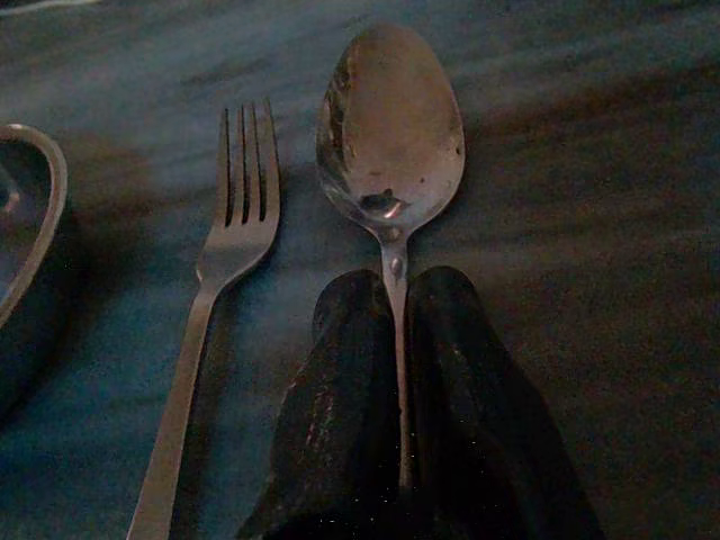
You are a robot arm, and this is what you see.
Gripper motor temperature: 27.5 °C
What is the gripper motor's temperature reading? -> The gripper motor temperature reads 27.5 °C.
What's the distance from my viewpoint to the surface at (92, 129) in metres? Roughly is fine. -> 0.20 meters
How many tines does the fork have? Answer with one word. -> Four
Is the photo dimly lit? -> Yes, the scene is quite dark.
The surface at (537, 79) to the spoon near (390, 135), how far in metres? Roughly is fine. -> 0.05 meters
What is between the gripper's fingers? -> A metal spoon's handle
